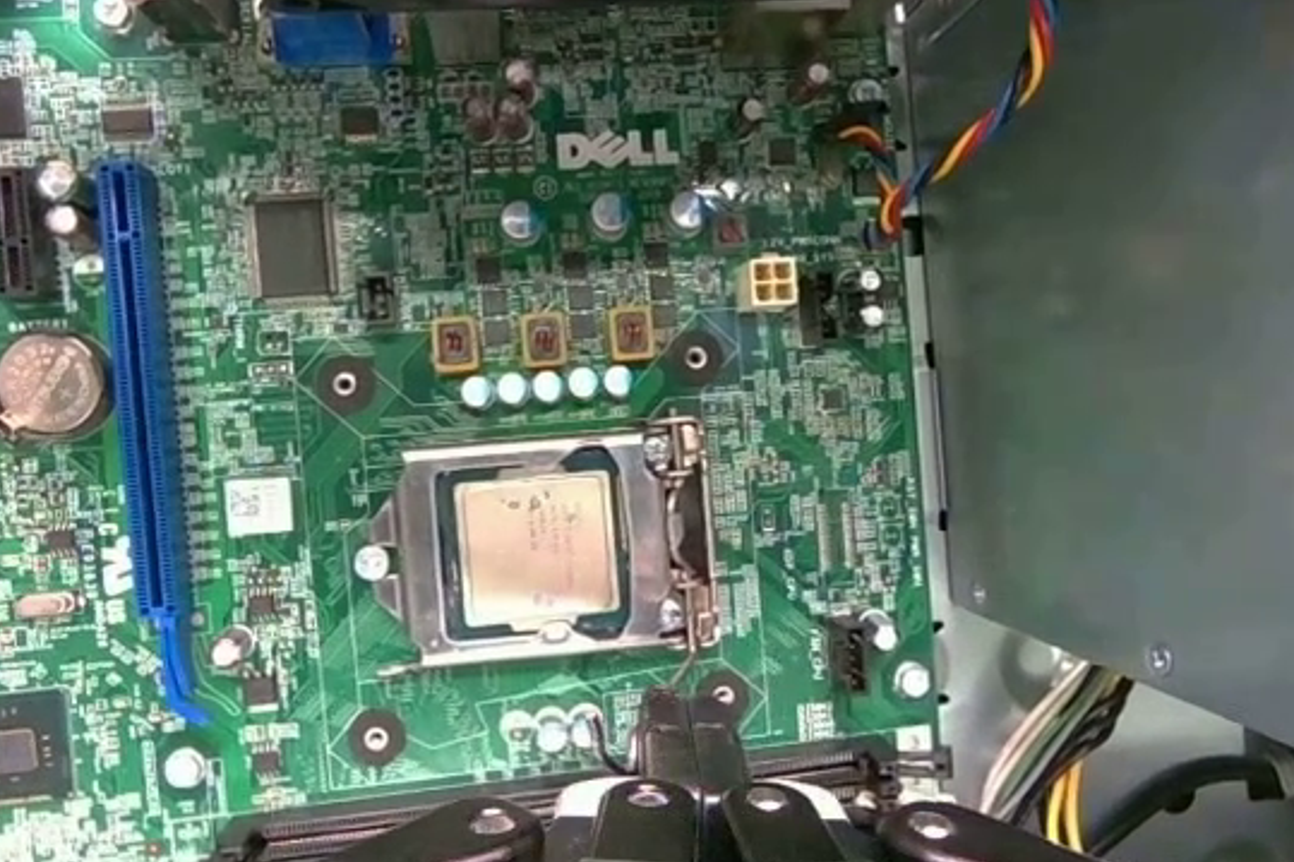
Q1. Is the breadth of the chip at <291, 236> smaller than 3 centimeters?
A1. Yes

